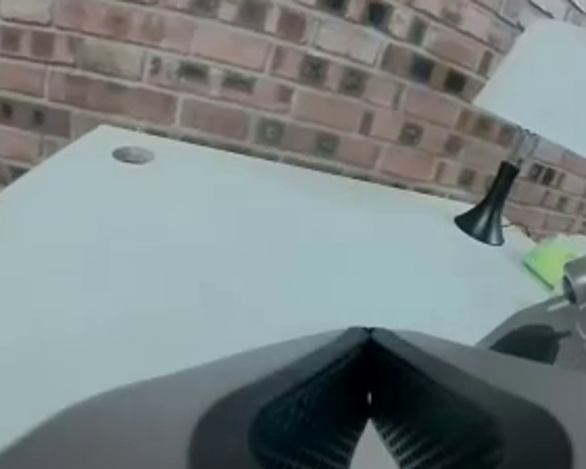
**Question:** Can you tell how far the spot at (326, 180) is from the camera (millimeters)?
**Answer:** Approximately 523 millimeters.

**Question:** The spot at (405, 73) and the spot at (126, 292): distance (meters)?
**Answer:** That's roughly 0.509 meters.

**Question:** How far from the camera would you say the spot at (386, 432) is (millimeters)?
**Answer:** About 99 millimeters.

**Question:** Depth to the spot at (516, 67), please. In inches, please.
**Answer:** It's 12.7 inches away.

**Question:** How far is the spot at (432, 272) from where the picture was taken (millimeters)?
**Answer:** About 360 millimeters.

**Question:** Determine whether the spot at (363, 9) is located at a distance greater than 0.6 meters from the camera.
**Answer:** No

